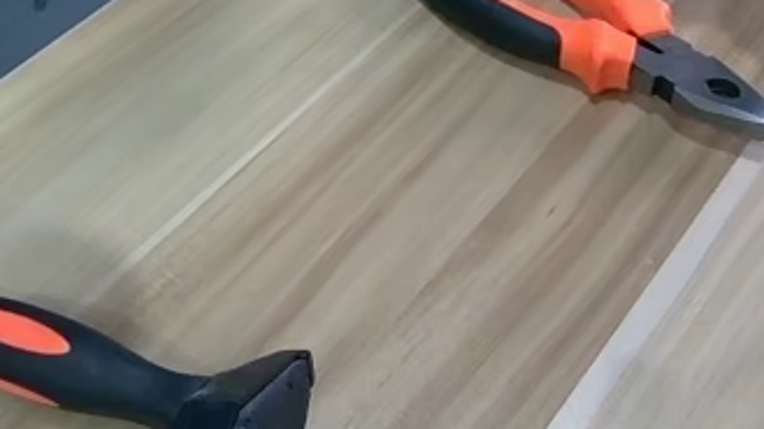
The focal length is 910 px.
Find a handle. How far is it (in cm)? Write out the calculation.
Pixel: (24, 348)
Endpoints: (42, 401), (74, 324)
Span in pixels = √((74 − 42)² + (401 − 324)²) = 83 px
True span ≈ 2.2 cm
Depth = focal length × true span ÷ span in pixels = 910 × 2.2 ÷ 83 = 24.1 cm
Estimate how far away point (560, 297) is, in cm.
27.7
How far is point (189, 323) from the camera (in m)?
0.27
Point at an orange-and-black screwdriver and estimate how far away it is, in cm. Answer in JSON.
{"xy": [623, 47], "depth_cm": 31.4}
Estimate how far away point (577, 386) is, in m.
0.26
